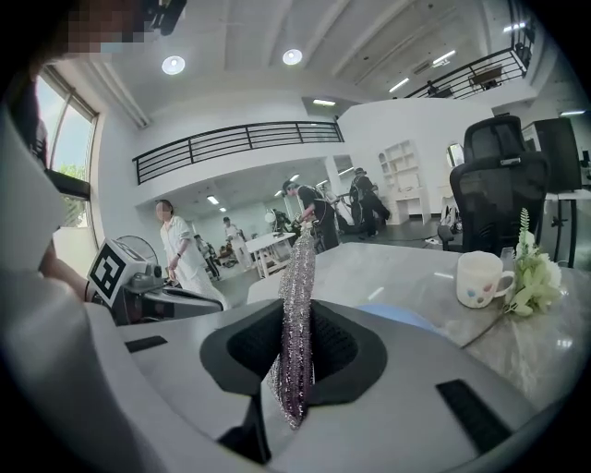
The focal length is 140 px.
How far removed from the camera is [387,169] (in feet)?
9.975

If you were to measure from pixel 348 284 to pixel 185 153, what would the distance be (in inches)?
159.72

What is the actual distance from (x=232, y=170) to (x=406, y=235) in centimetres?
398.6

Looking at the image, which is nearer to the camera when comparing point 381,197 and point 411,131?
point 411,131

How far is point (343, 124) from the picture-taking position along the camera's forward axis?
12.042ft

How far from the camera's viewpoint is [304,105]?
3.474 metres

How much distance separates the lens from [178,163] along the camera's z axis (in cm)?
249.2

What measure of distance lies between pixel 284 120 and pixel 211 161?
226.5cm

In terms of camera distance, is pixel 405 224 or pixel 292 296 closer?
pixel 292 296

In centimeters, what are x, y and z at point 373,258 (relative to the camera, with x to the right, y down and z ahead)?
(32.1, 11.0, 54.5)

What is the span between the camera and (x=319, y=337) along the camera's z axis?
7.7 cm

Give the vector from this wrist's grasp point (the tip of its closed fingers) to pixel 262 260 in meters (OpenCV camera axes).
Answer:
(-0.419, 0.287, 1.551)

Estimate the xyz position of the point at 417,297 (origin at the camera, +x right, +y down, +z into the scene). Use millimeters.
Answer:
(294, 161, 261)

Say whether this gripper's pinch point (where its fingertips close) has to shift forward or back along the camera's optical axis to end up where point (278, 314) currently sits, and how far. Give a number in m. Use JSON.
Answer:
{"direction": "back", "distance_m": 0.021}

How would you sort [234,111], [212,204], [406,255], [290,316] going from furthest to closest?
1. [212,204]
2. [234,111]
3. [406,255]
4. [290,316]

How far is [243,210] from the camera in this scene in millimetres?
4047

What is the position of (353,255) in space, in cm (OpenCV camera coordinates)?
(26.9, 11.3, 64.7)

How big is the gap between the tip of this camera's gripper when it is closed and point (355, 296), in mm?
340

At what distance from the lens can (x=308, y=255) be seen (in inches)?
4.37

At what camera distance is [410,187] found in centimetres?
267.0

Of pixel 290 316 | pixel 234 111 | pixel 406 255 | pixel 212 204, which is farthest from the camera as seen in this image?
pixel 212 204

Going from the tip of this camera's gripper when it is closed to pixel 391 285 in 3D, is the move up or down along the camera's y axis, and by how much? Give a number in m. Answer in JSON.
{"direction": "down", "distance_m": 0.102}

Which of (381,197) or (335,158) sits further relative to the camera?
(335,158)

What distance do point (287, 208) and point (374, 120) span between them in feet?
11.690

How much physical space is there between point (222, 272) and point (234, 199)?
7.283ft

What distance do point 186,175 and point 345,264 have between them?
3678 mm

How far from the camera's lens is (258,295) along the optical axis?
1.799 ft
